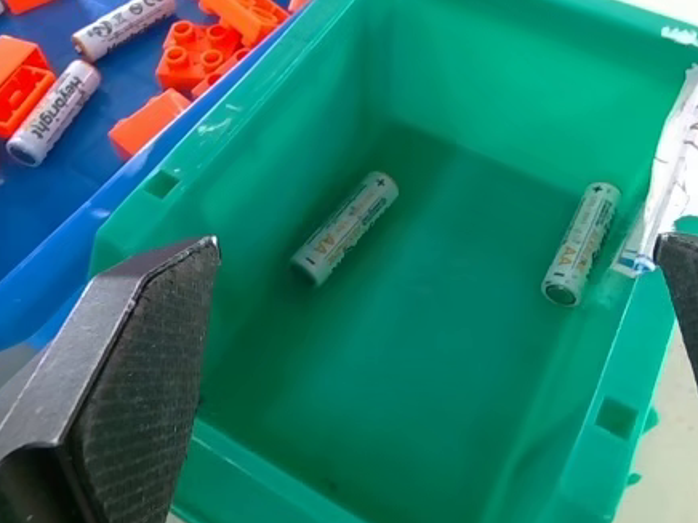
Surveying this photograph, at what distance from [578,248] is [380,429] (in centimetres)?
9.1

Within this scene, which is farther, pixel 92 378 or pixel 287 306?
pixel 287 306

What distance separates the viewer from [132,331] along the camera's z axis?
70 millimetres

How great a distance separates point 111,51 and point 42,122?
0.057m

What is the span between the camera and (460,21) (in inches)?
8.18

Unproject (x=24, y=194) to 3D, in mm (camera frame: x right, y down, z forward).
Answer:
(-124, -26, 239)

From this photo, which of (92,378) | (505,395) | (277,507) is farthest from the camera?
(505,395)

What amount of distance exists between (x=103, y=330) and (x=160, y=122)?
0.186m

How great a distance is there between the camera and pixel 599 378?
0.134 m

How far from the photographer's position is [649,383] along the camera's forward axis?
5.18 inches

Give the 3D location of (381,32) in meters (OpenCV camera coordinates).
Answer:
(0.012, -0.081, 0.219)

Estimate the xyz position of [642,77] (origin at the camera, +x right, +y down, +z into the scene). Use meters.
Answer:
(0.091, -0.057, 0.191)

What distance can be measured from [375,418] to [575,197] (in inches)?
4.54

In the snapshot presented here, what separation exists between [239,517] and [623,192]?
0.173m

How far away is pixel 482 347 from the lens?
0.215 meters

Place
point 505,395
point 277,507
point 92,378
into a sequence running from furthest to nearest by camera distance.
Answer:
point 505,395 > point 277,507 > point 92,378

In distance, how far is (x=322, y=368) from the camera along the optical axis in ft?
0.691

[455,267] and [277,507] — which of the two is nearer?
[277,507]

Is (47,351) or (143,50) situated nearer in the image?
(47,351)

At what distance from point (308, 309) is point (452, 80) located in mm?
99

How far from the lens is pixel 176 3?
294mm

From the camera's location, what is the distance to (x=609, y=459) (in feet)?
0.407

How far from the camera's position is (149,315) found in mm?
75
